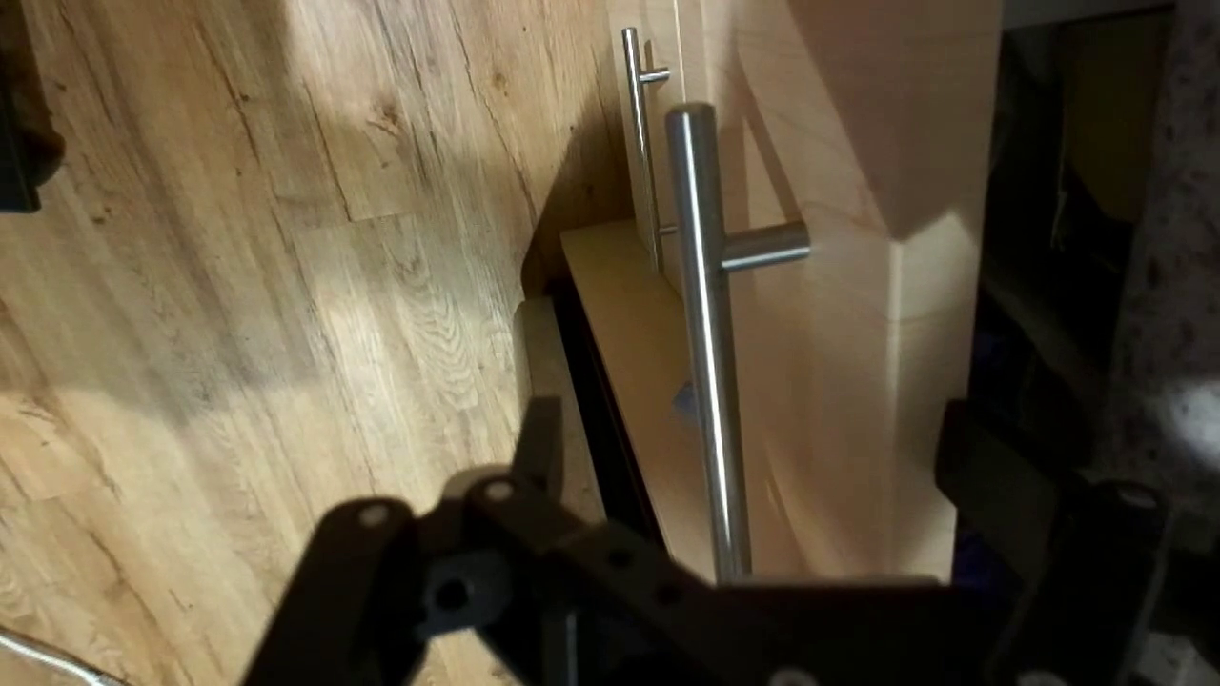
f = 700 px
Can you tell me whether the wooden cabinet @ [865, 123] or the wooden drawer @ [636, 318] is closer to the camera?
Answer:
wooden cabinet
